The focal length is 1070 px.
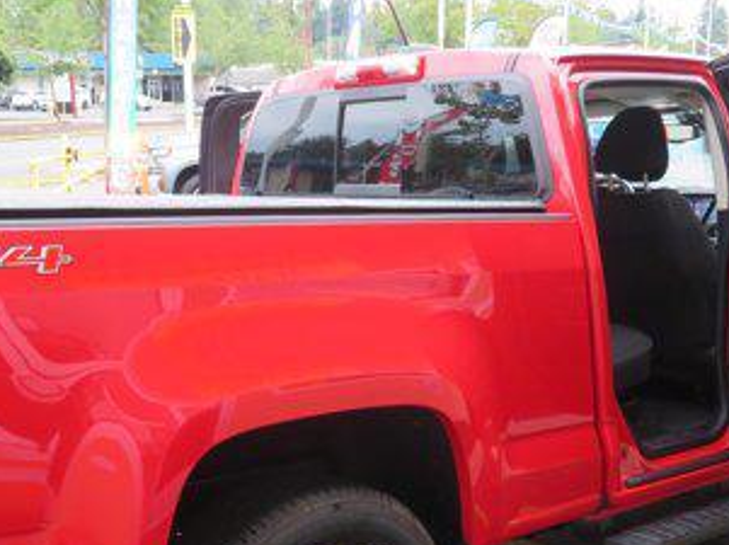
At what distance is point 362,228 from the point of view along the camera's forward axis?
2.62m

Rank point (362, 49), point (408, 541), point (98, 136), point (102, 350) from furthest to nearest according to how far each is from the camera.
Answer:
point (98, 136) → point (362, 49) → point (408, 541) → point (102, 350)

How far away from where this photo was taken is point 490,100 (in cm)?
351

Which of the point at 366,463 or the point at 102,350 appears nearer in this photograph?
the point at 102,350

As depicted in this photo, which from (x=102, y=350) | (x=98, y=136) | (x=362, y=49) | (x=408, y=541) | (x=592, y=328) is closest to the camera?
(x=102, y=350)

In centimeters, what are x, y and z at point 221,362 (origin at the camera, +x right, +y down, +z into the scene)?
(-31, 19, 230)

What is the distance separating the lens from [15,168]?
25458mm

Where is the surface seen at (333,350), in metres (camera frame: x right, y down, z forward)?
(-0.07, 0.18, 2.51)

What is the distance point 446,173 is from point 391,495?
1.22m

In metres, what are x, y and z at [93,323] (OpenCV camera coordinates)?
(-0.54, 0.10, 2.12)

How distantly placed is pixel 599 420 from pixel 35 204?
5.95 feet

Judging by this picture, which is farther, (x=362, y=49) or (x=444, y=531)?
(x=362, y=49)

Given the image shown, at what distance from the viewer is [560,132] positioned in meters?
3.27

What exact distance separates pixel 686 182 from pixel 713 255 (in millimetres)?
969

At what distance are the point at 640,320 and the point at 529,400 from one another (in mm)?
1492

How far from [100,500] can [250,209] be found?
75 cm

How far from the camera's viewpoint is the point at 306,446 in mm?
2692

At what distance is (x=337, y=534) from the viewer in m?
2.52

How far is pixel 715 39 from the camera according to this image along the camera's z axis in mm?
76704

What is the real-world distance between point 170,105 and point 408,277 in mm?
73509

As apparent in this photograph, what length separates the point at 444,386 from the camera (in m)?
2.73

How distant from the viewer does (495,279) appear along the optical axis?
290 cm

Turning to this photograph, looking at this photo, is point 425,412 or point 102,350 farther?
point 425,412
